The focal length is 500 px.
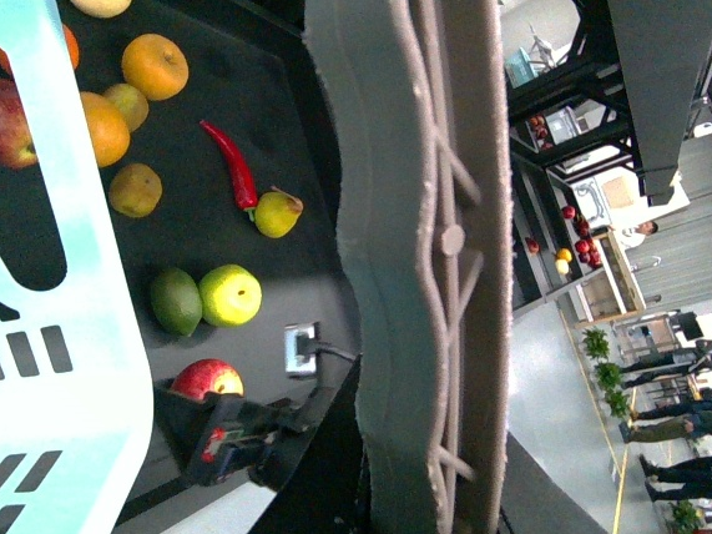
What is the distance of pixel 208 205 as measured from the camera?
0.674 metres

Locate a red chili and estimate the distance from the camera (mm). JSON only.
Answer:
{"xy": [232, 165], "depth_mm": 725}

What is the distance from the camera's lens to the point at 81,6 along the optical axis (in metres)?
0.576

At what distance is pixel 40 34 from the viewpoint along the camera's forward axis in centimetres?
18.8

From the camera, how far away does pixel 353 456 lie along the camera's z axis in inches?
2.80

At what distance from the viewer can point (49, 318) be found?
0.737 feet

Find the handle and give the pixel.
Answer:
(404, 208)

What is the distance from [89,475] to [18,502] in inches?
1.11

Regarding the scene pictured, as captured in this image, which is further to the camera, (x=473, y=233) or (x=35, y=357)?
(x=35, y=357)

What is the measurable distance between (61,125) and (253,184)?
54.0 centimetres

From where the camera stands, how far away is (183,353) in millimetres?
561

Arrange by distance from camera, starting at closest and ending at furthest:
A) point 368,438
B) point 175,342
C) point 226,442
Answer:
point 368,438 < point 226,442 < point 175,342

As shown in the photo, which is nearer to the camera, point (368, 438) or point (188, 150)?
point (368, 438)

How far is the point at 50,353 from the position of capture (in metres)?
0.230

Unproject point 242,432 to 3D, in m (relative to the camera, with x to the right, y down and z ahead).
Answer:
(-0.073, 0.107, 0.321)

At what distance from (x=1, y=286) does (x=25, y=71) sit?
109 millimetres

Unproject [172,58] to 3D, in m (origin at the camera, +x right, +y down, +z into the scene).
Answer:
(-0.228, -0.260, 0.611)

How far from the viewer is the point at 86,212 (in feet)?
0.677

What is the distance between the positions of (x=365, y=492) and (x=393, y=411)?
13 millimetres
